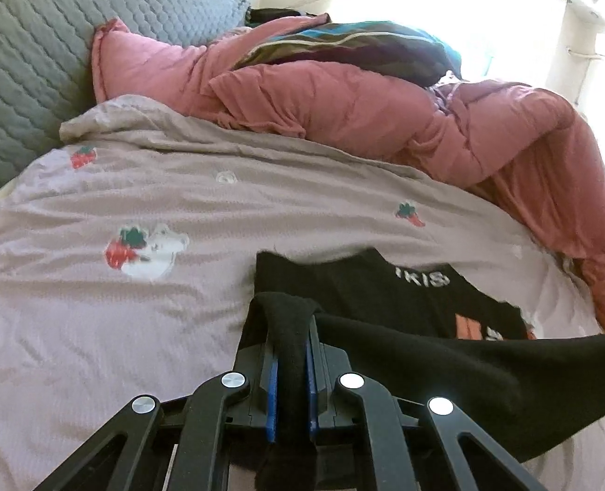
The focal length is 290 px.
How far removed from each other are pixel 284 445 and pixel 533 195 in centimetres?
75.2

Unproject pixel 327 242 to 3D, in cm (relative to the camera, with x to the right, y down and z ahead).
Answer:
(3.3, -0.4, 37.2)

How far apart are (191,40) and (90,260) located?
1.040m

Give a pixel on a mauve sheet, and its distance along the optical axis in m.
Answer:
[103, 332], 0.204 m

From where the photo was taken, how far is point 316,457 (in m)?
0.080

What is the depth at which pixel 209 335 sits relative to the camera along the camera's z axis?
0.238m

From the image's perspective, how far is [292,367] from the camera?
94 mm

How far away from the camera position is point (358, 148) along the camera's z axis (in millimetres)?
534

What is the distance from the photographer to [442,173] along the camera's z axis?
0.539m

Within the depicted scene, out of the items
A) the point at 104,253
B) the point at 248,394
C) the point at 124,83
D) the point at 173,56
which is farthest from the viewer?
the point at 173,56

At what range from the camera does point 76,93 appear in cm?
43.5

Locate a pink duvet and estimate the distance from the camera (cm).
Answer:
(431, 113), 52.2 cm

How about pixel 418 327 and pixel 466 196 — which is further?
pixel 466 196

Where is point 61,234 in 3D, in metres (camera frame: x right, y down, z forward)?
(-0.286, -0.016, 0.256)

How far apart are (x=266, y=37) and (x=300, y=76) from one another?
20.2cm

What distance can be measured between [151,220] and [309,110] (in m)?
0.336

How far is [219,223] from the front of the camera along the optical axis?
0.346 meters

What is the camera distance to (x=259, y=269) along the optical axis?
29.0 centimetres

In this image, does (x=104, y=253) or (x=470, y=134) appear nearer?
(x=104, y=253)

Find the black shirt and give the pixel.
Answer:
[454, 370]
